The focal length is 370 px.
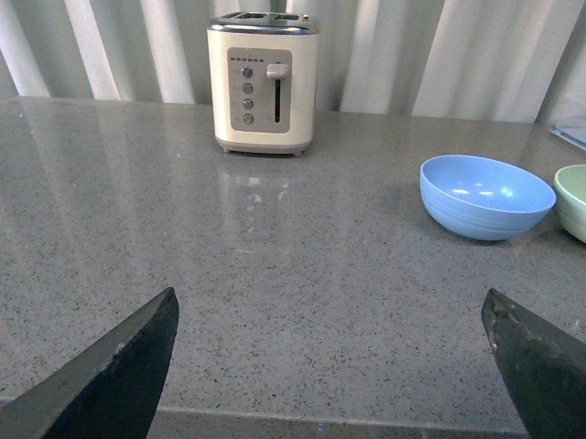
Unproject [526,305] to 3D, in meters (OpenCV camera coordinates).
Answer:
(0.199, 0.069, 0.307)

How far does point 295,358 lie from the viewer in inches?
10.02

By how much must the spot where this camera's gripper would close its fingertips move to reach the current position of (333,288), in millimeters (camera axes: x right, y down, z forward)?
(27, 34, 215)

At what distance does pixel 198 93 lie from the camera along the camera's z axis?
2.593ft

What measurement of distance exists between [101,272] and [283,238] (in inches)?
6.82

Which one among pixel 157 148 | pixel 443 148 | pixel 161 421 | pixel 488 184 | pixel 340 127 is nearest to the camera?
pixel 161 421

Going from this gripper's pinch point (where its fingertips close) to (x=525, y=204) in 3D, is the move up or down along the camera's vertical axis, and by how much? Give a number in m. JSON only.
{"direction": "up", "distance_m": 0.044}

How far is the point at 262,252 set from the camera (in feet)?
1.172

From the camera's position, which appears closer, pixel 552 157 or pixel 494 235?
pixel 494 235

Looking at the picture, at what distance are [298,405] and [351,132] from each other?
559 millimetres

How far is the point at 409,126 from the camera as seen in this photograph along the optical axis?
2.422ft

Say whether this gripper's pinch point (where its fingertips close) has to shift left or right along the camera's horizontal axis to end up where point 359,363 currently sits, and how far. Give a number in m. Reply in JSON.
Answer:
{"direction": "right", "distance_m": 0.037}

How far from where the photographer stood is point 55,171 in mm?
502

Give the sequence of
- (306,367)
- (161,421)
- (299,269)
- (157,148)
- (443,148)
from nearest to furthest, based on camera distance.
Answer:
(161,421) → (306,367) → (299,269) → (157,148) → (443,148)

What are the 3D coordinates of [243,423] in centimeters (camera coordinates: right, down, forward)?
(-3.0, 11.9, 21.7)

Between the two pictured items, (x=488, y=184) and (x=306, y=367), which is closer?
(x=306, y=367)

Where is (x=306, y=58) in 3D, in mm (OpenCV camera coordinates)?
(18, -218, 474)

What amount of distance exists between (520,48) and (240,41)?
0.593m

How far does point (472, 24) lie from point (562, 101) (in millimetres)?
272

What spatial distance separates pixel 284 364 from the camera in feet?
0.820

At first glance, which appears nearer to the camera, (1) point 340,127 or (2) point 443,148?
(2) point 443,148

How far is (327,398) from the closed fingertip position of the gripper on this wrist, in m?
0.156

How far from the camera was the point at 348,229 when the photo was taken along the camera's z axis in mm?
399

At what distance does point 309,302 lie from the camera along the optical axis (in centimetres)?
30.1

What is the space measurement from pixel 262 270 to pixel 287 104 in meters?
0.264

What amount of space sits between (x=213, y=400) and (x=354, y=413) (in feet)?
0.287

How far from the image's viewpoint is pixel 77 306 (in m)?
0.288
